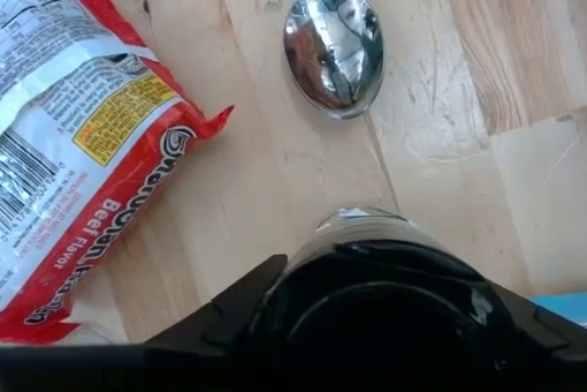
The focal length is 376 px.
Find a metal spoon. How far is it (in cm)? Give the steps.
Position in the image: (333, 58)
Edge pixels: (287, 59), (382, 59)
Apparent size = 382 - 287 = 95 px
True size ≈ 3.6 cm
Distance = focal length * true size / apparent size = 376 * 3.6 / 95 = 14.2 cm
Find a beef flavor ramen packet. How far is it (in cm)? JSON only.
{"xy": [51, 163], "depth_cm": 12.6}
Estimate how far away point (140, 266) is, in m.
0.17
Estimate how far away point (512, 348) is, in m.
0.07
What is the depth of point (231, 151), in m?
0.16
